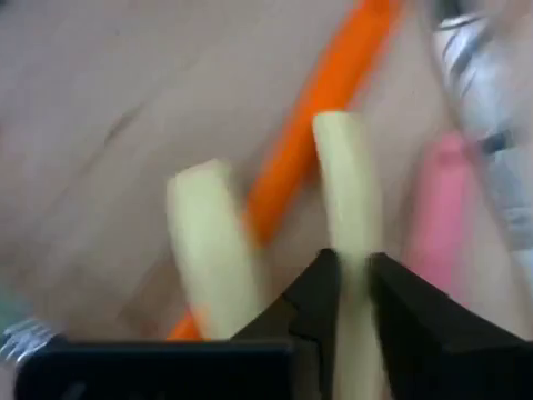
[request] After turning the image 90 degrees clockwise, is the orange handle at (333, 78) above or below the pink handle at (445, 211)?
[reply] above
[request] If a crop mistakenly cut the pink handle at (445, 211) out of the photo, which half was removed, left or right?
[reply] right
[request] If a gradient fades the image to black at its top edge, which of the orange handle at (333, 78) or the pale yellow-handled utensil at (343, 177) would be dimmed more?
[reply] the orange handle
